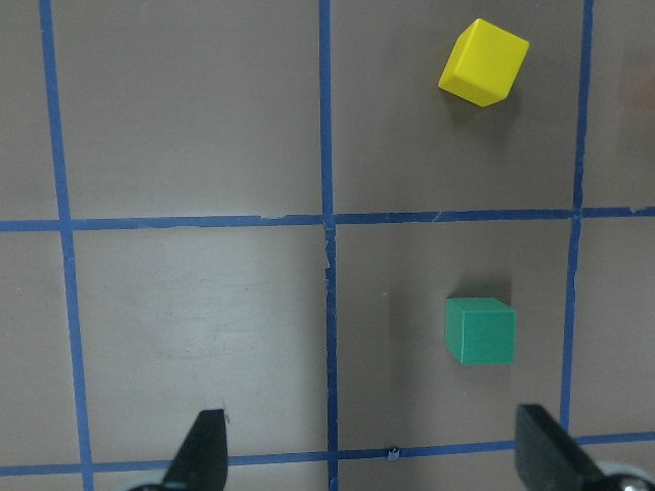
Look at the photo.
Operator: Pixel (20, 204): less than 0.8 m from camera? Return a boolean.
Robot: True
Operator: Could you work out the distance between pixel (20, 204) and pixel (440, 116)? I need it in m. Answer in a sentence.
Robot: The distance of pixel (20, 204) from pixel (440, 116) is about 0.389 m.
Operator: What depth does the camera see pixel (604, 181) at? I need it in m. Answer in a sentence.
Robot: The scene depth at pixel (604, 181) is 0.460 m.
Operator: Work out how far pixel (476, 449) is from the camera's viewpoint. I need it in m. Answer in a sentence.
Robot: The z-distance from the camera to pixel (476, 449) is 0.489 m.
Operator: How far back from the lens is pixel (24, 41)? I need it in m. Answer in a sentence.
Robot: The scene depth at pixel (24, 41) is 0.406 m.
Operator: What distance separates pixel (248, 396) from the camera? I need it in m. Answer in a sentence.
Robot: Pixel (248, 396) lies at roughly 0.464 m from the camera.
